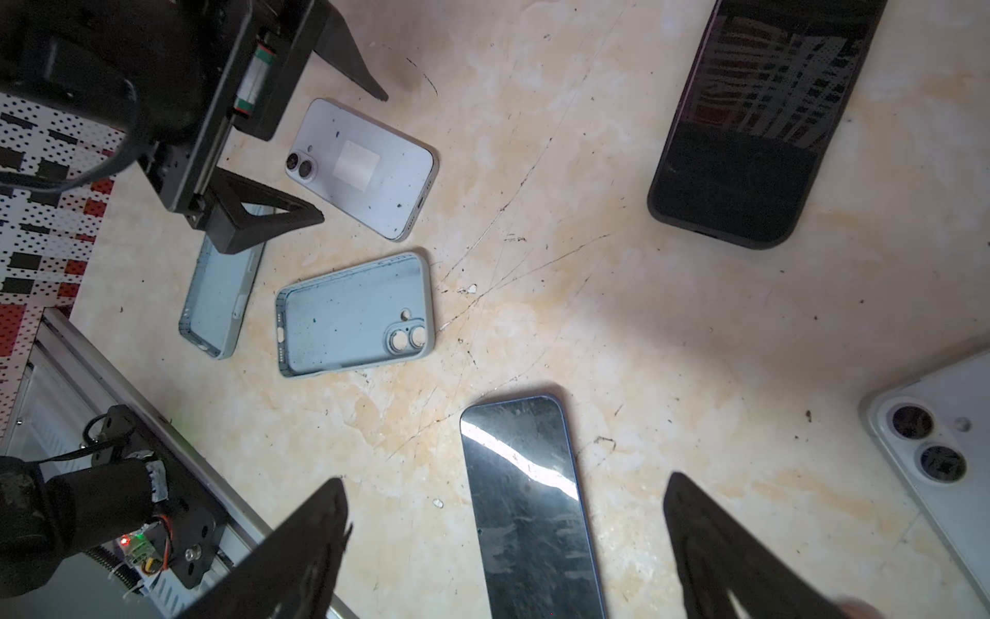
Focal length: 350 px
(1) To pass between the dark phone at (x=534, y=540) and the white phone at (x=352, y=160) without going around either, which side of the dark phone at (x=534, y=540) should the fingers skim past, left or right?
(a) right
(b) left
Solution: b
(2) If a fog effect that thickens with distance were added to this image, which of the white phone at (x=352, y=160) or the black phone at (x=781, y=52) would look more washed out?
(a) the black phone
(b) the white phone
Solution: b
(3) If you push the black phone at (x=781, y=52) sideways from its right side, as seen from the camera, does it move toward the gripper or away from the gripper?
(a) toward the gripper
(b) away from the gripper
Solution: a
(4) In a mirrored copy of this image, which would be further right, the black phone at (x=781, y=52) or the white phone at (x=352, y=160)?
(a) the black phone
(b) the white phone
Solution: b
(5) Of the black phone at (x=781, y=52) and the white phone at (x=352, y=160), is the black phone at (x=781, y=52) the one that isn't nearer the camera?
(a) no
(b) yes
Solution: a
